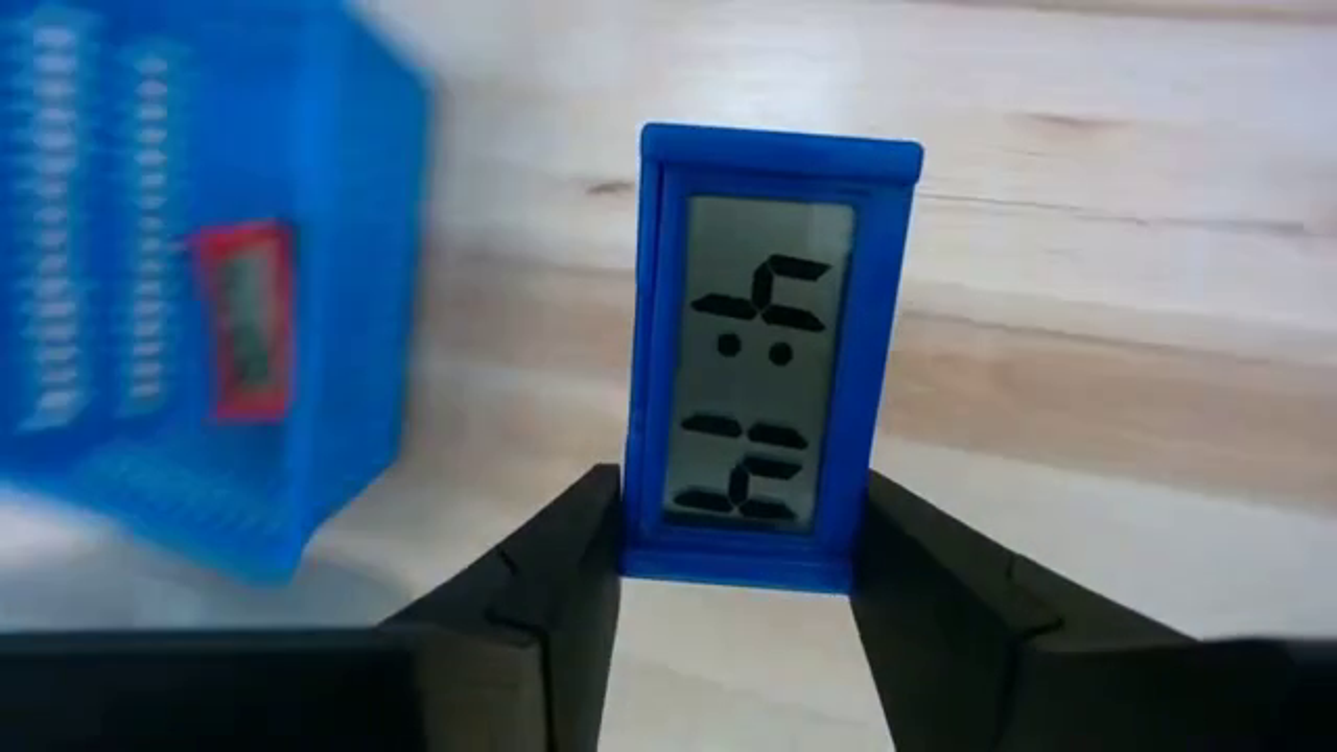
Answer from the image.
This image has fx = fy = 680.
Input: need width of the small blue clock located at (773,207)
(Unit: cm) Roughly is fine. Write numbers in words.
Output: three centimetres
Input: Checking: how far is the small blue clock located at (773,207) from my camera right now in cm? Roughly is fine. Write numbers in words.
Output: eight centimetres
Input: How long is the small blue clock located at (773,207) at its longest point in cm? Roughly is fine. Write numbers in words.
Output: six centimetres
